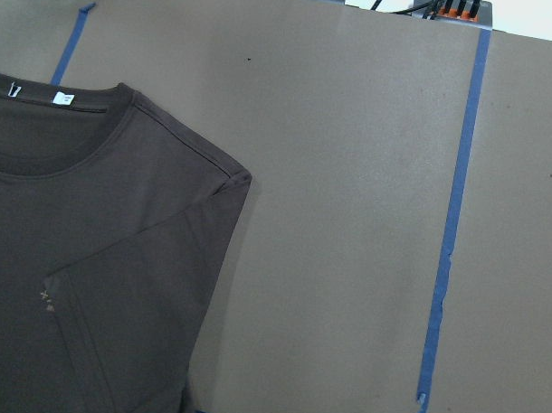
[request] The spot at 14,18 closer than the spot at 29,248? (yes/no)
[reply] No.
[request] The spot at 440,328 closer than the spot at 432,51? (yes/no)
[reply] Yes.
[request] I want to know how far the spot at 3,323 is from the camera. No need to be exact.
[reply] Around 36 cm.
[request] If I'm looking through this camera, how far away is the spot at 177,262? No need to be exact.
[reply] Around 37 cm.
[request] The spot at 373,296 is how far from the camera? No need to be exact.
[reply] Around 35 cm.
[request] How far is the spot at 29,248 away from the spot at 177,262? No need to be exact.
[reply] Around 14 cm.
